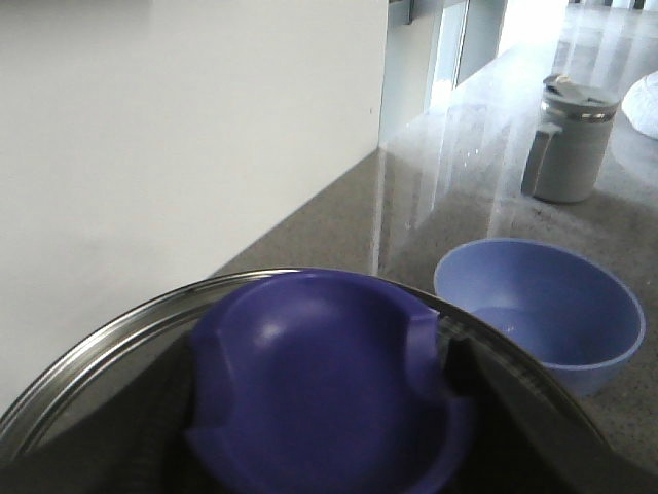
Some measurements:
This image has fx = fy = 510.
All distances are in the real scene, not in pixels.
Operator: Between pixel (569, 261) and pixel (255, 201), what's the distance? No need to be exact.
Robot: 31 cm
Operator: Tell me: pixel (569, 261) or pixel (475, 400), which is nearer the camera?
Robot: Pixel (475, 400)
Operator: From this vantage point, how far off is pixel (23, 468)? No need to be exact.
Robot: 7 cm
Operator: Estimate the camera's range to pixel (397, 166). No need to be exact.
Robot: 73 cm
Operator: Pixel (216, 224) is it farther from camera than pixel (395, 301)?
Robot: Yes
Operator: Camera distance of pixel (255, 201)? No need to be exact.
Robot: 54 cm
